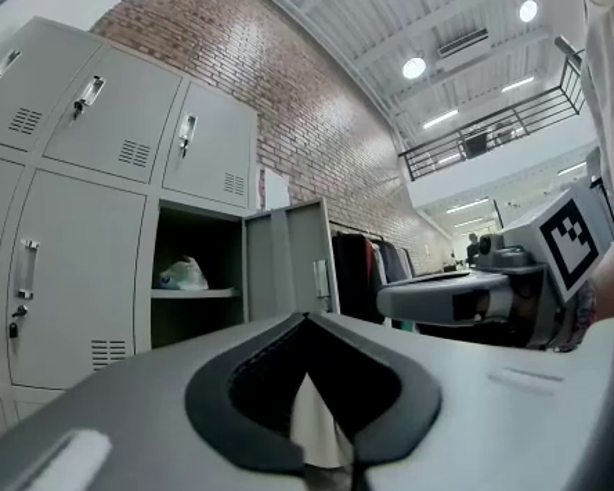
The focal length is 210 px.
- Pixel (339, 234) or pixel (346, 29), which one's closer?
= pixel (339, 234)
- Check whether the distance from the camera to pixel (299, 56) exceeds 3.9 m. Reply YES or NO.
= NO
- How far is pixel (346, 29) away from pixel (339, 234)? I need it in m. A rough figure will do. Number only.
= 4.1
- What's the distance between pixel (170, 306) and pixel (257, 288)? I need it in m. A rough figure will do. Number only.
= 0.4
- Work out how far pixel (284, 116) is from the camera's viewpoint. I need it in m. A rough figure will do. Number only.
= 1.5
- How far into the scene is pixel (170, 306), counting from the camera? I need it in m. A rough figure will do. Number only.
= 0.7
